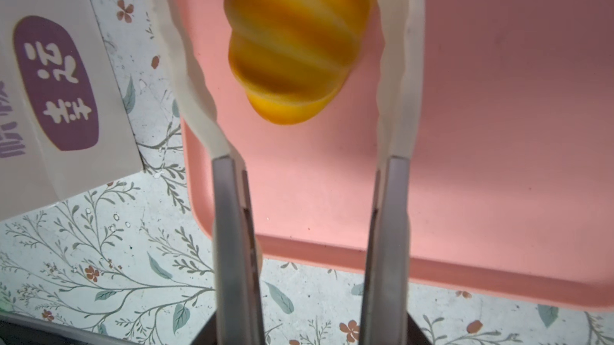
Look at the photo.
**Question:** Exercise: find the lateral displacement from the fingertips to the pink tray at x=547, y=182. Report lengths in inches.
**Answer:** Right: 5.0 in

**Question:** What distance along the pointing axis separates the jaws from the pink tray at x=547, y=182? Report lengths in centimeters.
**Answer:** Approx. 5.4 cm

